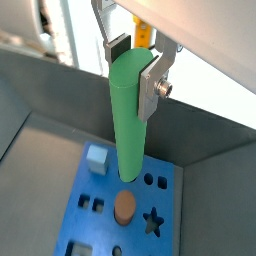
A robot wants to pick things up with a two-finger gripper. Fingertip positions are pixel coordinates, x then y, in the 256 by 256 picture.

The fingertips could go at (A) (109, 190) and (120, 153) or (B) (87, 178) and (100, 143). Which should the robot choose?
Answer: B

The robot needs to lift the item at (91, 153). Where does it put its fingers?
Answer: [[92, 182], [106, 144]]

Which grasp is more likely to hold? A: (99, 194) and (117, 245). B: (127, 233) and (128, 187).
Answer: B

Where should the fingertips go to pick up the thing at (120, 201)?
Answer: [[109, 203], [138, 215]]

